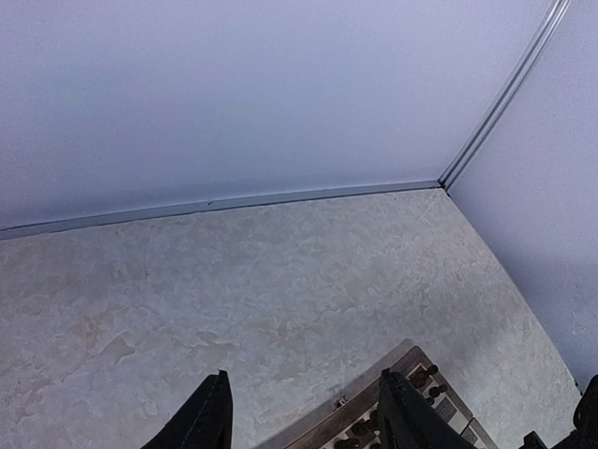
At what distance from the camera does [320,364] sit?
1.309ft

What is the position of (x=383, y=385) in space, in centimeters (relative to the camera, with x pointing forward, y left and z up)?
(9.2, -2.6, -5.0)

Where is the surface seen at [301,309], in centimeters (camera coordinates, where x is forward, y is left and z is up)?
(44.7, -0.2, -11.6)

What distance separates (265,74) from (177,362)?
1.247 feet

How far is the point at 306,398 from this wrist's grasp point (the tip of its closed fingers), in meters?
0.312

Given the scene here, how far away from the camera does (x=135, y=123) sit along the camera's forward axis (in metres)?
0.379

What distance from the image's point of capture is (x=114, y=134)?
0.376 metres

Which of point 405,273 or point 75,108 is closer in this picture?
point 75,108

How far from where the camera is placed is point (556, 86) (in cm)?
54.4

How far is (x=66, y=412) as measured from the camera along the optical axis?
0.254 meters

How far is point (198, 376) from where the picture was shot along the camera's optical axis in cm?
34.1

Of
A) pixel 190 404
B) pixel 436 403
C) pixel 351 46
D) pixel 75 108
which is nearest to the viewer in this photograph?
pixel 190 404

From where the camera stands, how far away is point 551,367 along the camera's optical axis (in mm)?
513

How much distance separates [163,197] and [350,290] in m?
0.329

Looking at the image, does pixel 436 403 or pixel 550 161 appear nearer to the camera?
pixel 436 403

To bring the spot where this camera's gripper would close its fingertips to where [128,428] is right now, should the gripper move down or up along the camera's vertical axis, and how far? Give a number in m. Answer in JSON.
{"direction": "down", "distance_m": 0.166}

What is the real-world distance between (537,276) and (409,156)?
0.438 m

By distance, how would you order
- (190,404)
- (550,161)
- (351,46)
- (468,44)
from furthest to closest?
(550,161), (468,44), (351,46), (190,404)

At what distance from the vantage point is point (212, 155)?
0.481 meters

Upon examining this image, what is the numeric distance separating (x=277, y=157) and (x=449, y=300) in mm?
398

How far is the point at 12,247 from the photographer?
1.133 ft

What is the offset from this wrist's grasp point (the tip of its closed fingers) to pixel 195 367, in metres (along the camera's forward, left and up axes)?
(0.253, 0.122, -0.114)

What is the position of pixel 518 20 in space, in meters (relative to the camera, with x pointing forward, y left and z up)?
(0.484, -0.451, 0.423)

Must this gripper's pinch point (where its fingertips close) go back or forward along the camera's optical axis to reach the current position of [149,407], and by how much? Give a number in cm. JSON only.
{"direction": "forward", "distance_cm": 20.2}

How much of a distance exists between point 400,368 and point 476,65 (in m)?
0.583

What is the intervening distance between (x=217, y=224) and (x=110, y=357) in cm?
25.4

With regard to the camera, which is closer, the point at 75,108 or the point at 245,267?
the point at 75,108
